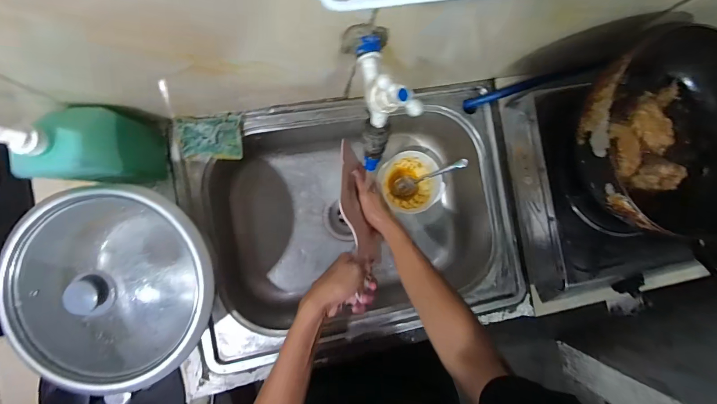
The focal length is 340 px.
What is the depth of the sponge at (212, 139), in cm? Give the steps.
Edge pixels: (174, 136), (242, 136)
Real span parallel to the image plane ≈ 11.2 cm
Span in the image = 242 − 174 = 68 px
Distance = focal length × real span / span in the image = 340 × 11.2 / 68 = 56.0 cm
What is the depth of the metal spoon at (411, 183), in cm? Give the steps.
Edge pixels: (390, 190), (468, 164)
Real span parallel to the image plane ≈ 18.2 cm
Span in the image = √((468 − 390)² + (190 − 164)²) = 82 px
Distance = focal length × real span / span in the image = 340 × 18.2 / 82 = 75.5 cm
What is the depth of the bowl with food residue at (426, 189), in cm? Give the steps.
Edge pixels: (378, 182), (443, 182)
Real span parallel to the image plane ≈ 14.5 cm
Span in the image = 443 − 378 = 65 px
Distance = focal length × real span / span in the image = 340 × 14.5 / 65 = 75.8 cm
